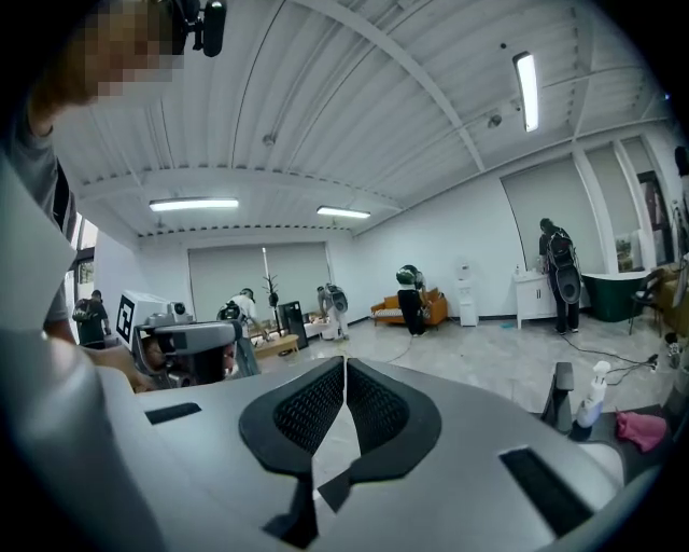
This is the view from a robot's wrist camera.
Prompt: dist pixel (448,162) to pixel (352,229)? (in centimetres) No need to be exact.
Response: 334 centimetres

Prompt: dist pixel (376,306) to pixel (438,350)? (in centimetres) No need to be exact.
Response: 228 centimetres

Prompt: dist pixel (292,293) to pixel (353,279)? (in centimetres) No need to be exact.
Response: 191 centimetres

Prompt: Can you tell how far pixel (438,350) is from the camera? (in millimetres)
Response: 2106 millimetres

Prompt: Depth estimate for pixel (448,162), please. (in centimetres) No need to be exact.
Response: 215 centimetres

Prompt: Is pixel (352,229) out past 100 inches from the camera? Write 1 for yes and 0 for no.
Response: 1

